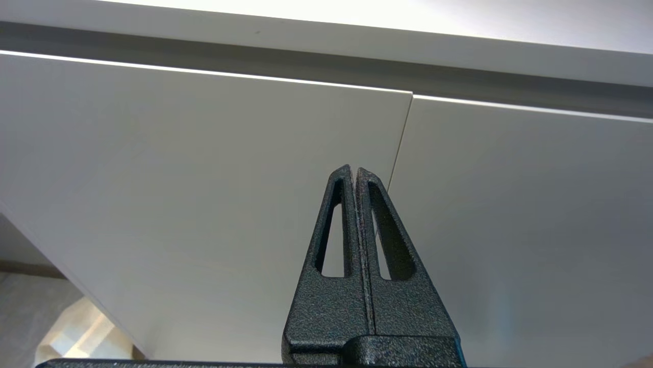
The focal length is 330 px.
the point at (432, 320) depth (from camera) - 2.9 inches
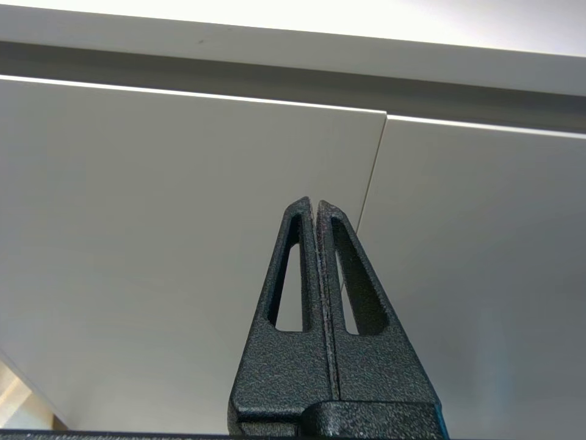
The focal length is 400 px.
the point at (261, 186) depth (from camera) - 9.6 inches
